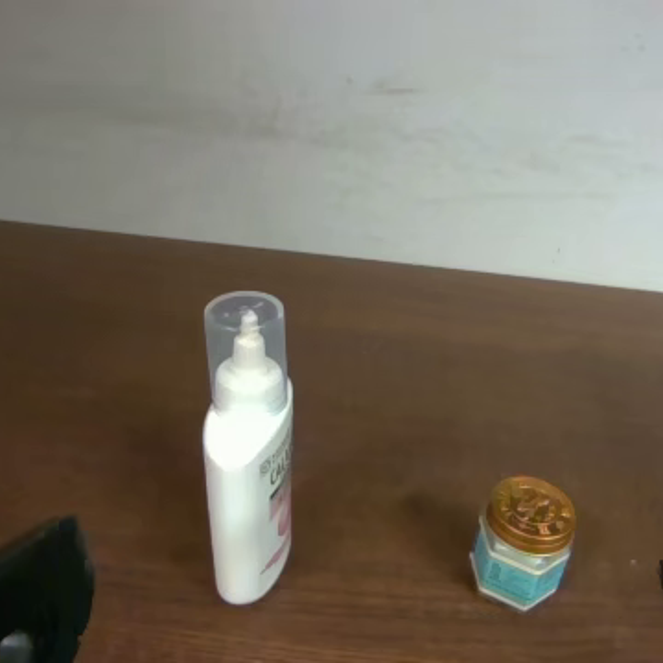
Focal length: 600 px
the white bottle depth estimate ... 9 in
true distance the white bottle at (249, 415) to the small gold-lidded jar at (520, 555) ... 5 in
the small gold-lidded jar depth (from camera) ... 10 in
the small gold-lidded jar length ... 2 in
